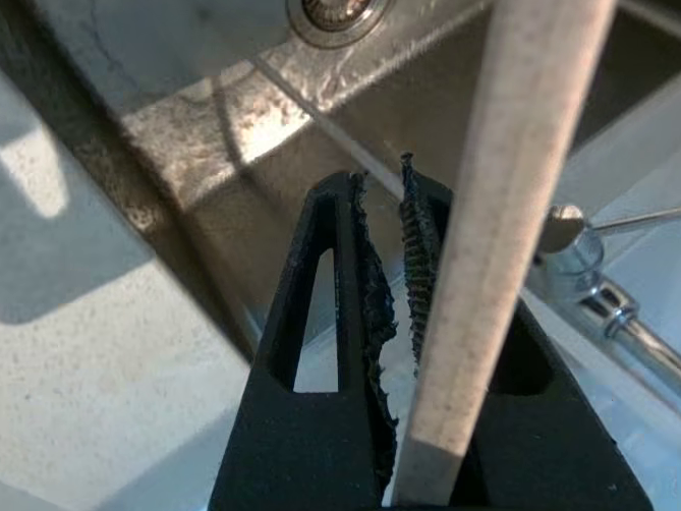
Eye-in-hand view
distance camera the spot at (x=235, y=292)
0.559 m
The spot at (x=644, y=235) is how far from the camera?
0.610 m
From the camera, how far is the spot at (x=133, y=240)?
0.340 m
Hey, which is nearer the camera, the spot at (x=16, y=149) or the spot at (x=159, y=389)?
the spot at (x=16, y=149)
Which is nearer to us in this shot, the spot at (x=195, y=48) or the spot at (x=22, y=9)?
the spot at (x=22, y=9)
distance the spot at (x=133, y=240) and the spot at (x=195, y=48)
0.252 m
